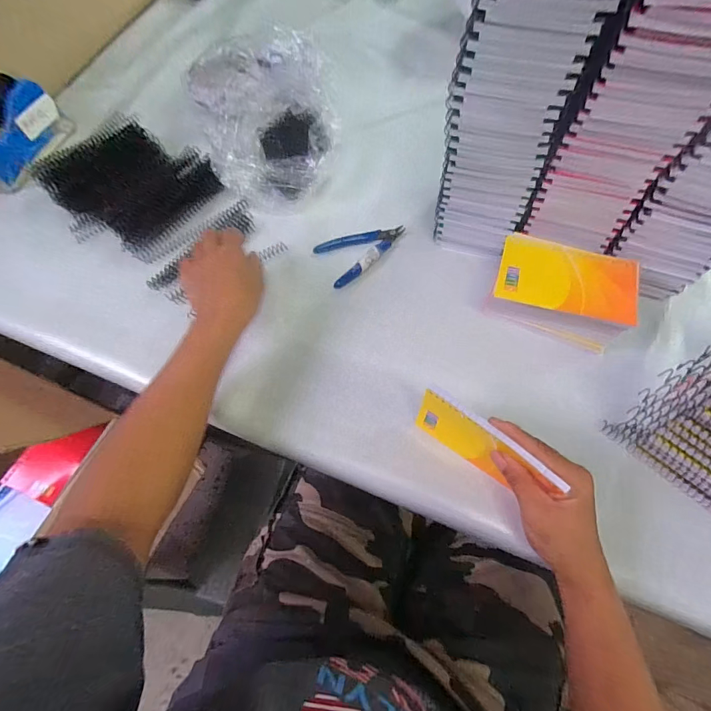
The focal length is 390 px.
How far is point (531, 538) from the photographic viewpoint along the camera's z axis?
304 mm

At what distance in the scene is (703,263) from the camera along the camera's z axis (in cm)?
37.6

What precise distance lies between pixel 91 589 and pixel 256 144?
21.01 inches

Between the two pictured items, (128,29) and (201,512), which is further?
(201,512)

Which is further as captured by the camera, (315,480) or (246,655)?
(315,480)

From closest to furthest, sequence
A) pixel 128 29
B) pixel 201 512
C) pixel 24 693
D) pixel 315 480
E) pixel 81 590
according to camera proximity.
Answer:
pixel 24 693 < pixel 81 590 < pixel 315 480 < pixel 128 29 < pixel 201 512

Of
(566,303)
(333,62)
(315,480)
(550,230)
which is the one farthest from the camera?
(333,62)

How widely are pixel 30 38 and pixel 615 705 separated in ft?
3.49

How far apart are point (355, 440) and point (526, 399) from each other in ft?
0.61

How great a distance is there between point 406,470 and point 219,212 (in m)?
0.43

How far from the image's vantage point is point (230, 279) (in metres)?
0.38

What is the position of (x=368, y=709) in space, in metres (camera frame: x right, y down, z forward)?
(0.009, 0.234, 0.252)

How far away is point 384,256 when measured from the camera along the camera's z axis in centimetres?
49.1

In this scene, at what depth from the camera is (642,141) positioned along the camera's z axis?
1.047ft

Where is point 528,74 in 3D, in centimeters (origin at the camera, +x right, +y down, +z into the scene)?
(13.7, -22.1, 30.7)

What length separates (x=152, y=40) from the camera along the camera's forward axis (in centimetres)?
75.3

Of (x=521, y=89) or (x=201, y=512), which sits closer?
(x=521, y=89)

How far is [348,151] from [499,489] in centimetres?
50.6

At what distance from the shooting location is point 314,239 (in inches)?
20.16

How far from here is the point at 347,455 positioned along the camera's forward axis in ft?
1.27

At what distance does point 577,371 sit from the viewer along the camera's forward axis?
408 millimetres

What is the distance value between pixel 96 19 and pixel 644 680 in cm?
114.0

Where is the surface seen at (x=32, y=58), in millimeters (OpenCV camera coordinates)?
(-505, -464, 622)
